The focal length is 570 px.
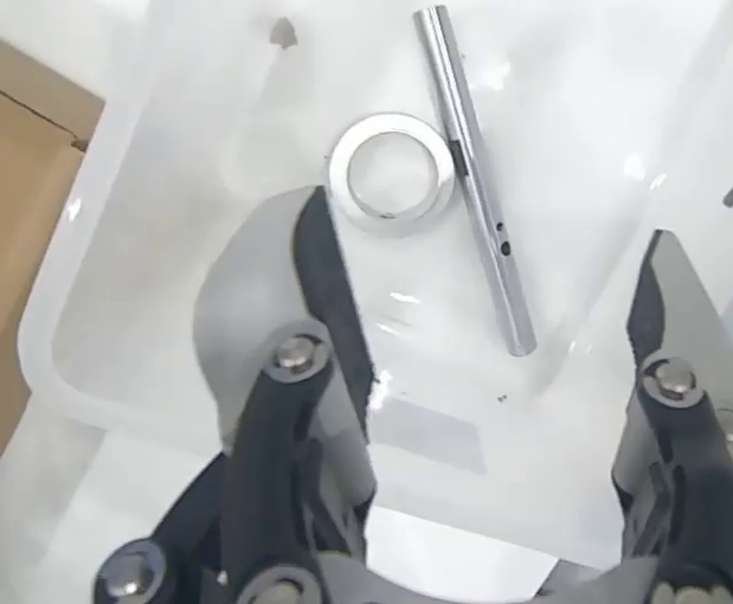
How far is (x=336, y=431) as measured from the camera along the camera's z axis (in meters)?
0.098

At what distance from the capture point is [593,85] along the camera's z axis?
0.768ft

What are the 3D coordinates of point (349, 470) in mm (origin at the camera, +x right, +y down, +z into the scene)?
(-3, 28, 101)

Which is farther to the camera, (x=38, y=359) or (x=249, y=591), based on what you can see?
(x=38, y=359)

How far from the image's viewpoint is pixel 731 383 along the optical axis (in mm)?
93

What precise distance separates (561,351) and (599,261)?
4.8 cm

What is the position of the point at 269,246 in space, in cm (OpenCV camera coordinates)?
(-1.9, -1.1, 11.4)

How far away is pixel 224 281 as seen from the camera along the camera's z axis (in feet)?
0.361

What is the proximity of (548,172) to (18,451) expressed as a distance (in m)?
0.278

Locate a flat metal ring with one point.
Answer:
(391,217)

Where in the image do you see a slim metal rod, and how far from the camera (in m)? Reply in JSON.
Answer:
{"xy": [474, 179], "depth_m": 0.242}

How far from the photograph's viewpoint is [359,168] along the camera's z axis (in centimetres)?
24.3

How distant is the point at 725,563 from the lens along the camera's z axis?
6.5cm

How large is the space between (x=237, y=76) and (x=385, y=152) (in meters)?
0.066

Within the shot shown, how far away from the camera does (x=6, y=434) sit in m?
0.275

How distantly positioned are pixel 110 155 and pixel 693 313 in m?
0.147

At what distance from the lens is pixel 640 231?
0.256 metres

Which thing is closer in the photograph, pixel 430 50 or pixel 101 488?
pixel 430 50

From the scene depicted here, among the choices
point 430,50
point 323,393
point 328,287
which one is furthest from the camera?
point 430,50
